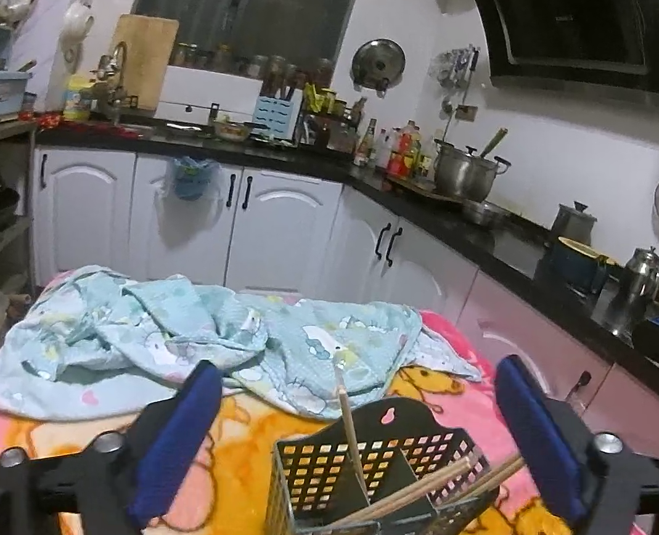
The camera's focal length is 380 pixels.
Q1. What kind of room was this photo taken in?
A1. It was taken in a kitchen.

Q2. Is the surface at (384, 319) or is the surface at (625, 130) the farther one from the camera? Reply in plain English.
A2. Seen from the camera, of the surface at (384, 319) and the surface at (625, 130) the further one is the surface at (625, 130).

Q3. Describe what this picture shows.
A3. Between two blue-padded gripper fingers, a dark perforated basket holding wooden sticks sits on a colourful patterned cloth beside a crumpled light-blue fabric, with white cabinets and a cluttered black countertop behind.

Q4. How far off is the crumpled light-blue cloth located at (204, 332) from whoever took this picture? Reply in plain English.
A4. From the lens, the crumpled light-blue cloth located at (204, 332) is about 47.1 cm away.

Q5. How much is the distance from the surface at (488, 2) to the surface at (384, 319)? Reply in plain English.
A5. A straight line from the surface at (488, 2) to the surface at (384, 319) would be 134.7 cm long.

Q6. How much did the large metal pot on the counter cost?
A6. The photo doesn't show what the pot cost, so I can't tell.

